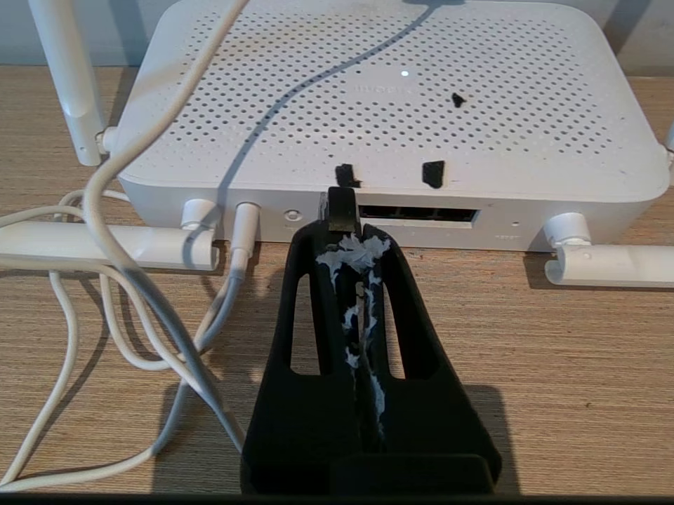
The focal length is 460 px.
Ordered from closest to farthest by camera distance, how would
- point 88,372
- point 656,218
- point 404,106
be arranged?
point 88,372, point 404,106, point 656,218

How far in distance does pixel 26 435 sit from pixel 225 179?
4.22 inches

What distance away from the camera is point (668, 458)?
14.9 centimetres

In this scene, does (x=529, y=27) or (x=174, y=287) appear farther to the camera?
(x=529, y=27)

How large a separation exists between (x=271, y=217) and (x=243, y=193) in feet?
0.05

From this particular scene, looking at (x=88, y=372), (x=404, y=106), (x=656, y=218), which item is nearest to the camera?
(x=88, y=372)

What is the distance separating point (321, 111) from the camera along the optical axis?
0.17 meters

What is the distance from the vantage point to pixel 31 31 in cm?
23.4

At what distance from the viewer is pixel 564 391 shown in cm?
15.9

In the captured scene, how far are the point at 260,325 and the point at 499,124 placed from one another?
0.11m

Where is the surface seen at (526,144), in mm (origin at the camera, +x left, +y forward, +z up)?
(-67, 168, 38)

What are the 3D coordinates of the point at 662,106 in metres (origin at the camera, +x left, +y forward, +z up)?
(-0.163, 0.241, 0.073)

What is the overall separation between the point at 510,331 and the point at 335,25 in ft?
0.48

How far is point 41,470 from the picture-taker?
13.6cm

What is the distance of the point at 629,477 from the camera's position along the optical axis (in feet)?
0.48

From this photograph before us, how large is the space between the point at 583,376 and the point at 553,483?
3.8cm

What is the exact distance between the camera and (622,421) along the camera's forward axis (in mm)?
154

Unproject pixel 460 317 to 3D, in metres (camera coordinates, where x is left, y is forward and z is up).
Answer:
(-0.045, 0.171, -0.024)

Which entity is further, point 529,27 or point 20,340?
point 529,27

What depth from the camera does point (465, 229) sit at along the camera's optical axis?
17.3 centimetres

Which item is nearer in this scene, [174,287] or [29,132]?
[174,287]

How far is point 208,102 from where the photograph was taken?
173mm

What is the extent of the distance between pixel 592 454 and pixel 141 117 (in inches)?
7.64
